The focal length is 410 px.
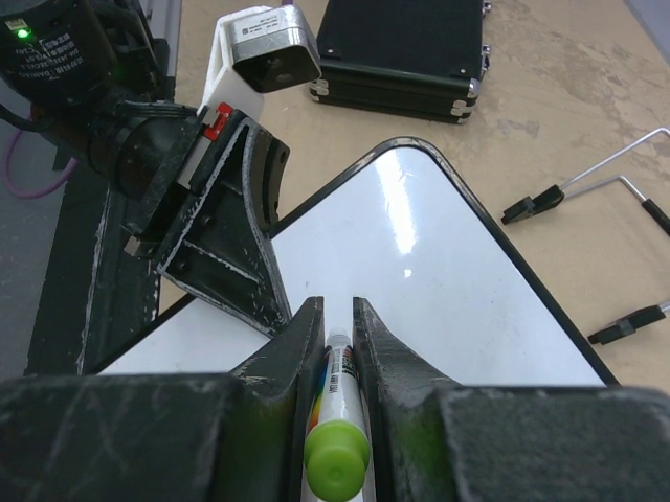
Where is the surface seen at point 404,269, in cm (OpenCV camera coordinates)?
(3.3, 0.6, 22.5)

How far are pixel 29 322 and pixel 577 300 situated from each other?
1.763 ft

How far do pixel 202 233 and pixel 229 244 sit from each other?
1.7 cm

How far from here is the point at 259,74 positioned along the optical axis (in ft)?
0.729

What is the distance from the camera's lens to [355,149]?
49.9 cm

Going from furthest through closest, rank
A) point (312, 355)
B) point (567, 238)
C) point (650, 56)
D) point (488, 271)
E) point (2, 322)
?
point (650, 56) → point (567, 238) → point (2, 322) → point (488, 271) → point (312, 355)

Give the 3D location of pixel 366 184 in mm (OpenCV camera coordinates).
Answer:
(13, -42, 234)

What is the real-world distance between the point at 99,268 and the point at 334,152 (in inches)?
11.22

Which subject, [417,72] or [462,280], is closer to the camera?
[462,280]

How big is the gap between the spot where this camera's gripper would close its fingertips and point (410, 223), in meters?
0.093

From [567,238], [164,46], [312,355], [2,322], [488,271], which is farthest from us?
[164,46]

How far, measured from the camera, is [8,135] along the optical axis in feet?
1.592

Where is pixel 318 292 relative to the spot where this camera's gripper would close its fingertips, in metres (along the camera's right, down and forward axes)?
(-0.013, 0.002, 0.087)

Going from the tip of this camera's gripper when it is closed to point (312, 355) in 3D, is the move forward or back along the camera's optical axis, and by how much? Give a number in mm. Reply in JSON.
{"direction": "back", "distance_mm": 53}

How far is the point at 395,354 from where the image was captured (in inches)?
3.73

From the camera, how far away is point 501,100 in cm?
54.4

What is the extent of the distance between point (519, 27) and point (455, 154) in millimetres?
282

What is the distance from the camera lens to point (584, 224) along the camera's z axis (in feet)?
1.513

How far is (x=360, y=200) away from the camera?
0.769 ft

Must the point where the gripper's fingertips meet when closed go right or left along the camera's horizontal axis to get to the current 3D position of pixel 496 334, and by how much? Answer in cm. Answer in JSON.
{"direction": "right", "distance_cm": 8.0}

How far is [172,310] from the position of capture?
259 mm

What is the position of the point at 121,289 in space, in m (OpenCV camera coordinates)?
(-0.219, 0.031, 0.404)

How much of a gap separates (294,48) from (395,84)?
30.7 centimetres

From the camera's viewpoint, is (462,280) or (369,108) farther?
(369,108)

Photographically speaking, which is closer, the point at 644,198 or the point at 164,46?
the point at 644,198

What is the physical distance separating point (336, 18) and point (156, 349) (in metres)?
0.458

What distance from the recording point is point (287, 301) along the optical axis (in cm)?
23.6
